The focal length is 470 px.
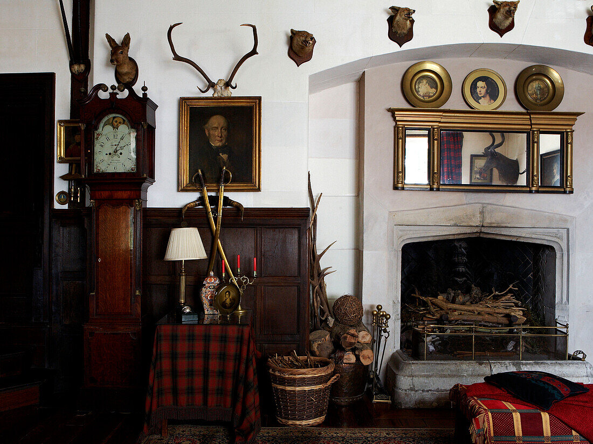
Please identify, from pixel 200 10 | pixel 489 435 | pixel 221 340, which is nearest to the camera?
pixel 489 435

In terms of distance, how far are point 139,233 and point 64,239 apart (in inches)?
33.4

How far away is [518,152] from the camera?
4.07 meters

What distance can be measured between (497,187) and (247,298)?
2.32 metres

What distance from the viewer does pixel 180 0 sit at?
3.80m

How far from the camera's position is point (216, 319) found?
3244 mm

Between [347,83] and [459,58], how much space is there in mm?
984

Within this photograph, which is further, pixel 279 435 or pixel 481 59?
pixel 481 59

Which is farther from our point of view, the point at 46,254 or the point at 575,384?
the point at 46,254

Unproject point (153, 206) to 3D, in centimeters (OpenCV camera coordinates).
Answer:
(-115, -13, 380)

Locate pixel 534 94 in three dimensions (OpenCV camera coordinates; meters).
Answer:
(2.07, -1.11, 4.08)

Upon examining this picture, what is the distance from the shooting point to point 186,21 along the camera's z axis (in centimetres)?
380

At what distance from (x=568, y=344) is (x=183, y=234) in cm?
340

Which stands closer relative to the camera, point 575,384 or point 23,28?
point 575,384

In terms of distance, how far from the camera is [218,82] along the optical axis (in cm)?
371

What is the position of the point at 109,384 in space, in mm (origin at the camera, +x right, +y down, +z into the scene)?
(-1392, 1209, 3490)

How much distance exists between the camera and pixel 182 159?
12.3 feet

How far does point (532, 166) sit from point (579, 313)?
134cm

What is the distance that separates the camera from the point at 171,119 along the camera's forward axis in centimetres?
381

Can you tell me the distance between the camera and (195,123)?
3777 millimetres

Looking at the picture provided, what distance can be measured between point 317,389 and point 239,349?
64 cm

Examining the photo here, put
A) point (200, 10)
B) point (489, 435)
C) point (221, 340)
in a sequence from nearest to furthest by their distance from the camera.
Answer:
1. point (489, 435)
2. point (221, 340)
3. point (200, 10)

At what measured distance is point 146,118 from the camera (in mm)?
3541
